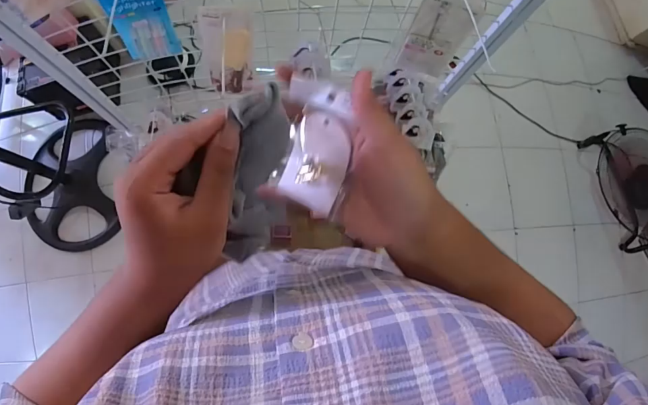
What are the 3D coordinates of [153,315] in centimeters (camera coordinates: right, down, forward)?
(-11.4, 7.4, 25.4)

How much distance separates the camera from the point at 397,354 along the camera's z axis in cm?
20.1

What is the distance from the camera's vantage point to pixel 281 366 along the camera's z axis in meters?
0.208

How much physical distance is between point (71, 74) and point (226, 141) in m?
0.512

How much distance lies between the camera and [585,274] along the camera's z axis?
142.5 centimetres

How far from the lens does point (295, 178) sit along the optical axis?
33.8cm

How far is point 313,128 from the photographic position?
0.326 m

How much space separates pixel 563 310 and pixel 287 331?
25.6 centimetres

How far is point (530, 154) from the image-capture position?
1476 millimetres

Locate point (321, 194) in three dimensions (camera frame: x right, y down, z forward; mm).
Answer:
(-2, -6, 331)

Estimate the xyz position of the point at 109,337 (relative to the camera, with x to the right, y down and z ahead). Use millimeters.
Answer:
(-147, 89, 247)

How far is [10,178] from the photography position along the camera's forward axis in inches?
46.60

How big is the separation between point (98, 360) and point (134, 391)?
0.075 metres

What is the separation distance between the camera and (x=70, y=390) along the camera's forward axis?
23.7 cm

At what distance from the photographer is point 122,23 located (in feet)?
1.537
